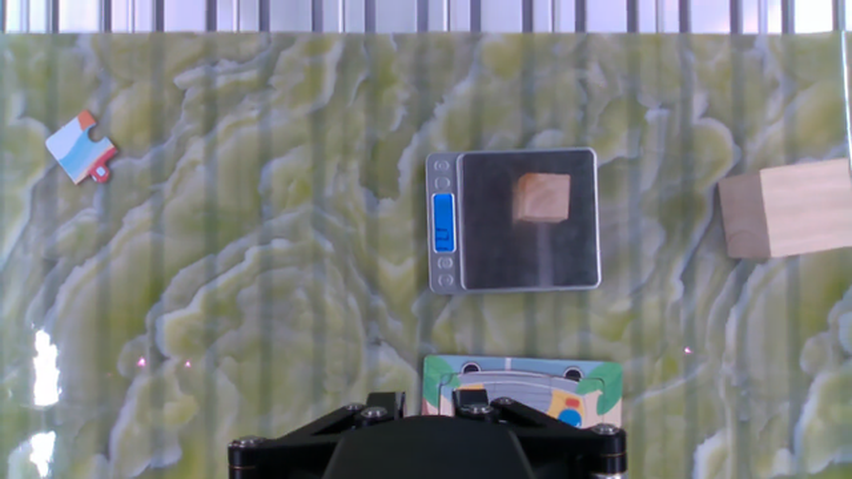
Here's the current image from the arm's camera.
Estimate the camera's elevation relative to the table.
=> about 0.457 meters
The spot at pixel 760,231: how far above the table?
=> about 0.046 meters
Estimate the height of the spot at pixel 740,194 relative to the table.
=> about 0.030 meters
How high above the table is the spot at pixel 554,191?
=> about 0.046 meters
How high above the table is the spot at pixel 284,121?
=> about 0.000 meters
